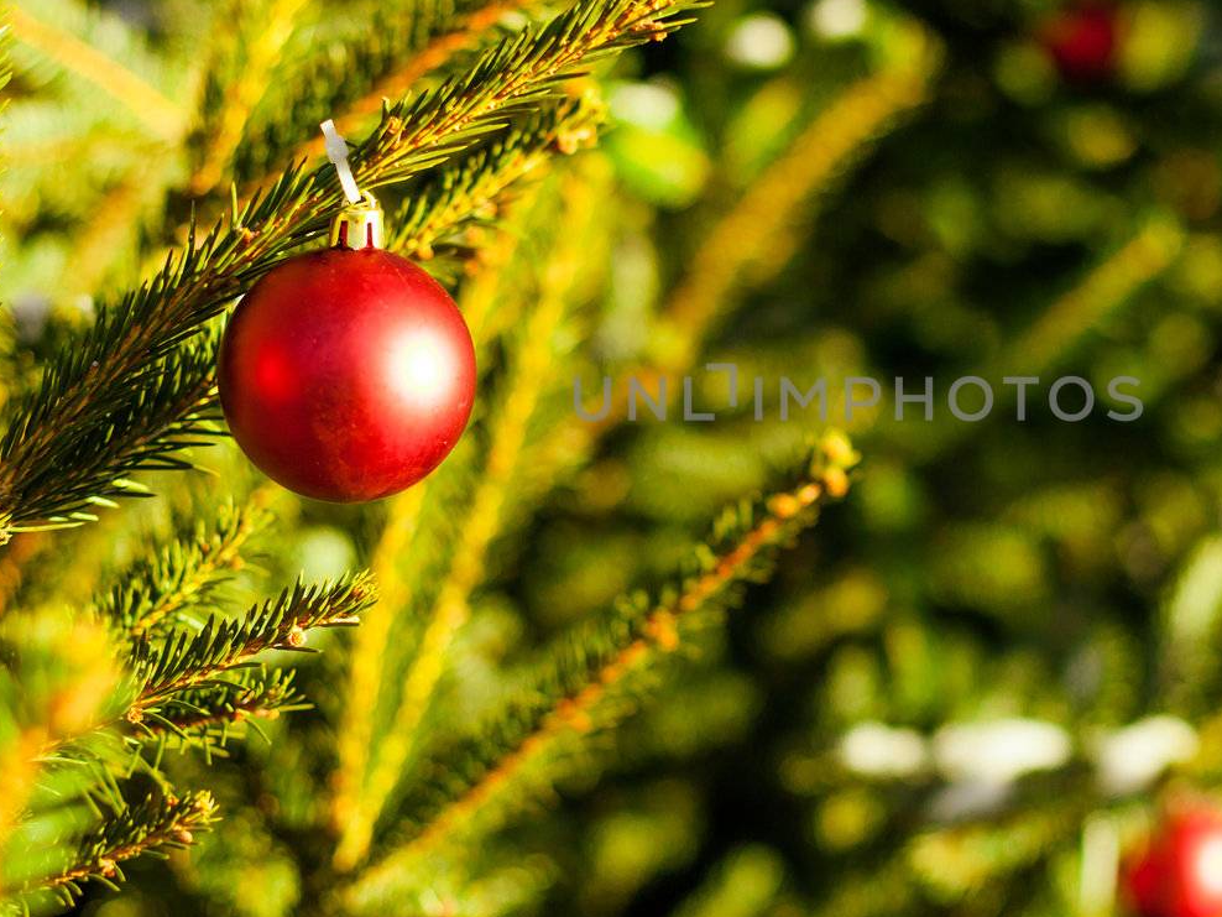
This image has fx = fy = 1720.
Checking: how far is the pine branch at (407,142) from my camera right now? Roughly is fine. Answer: approximately 39 cm
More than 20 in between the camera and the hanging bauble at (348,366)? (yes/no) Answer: no
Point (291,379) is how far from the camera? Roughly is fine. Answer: approximately 39 cm
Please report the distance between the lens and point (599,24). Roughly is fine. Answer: approximately 39 cm
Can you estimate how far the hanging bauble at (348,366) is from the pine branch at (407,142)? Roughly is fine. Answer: approximately 5 cm
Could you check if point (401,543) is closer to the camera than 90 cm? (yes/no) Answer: yes
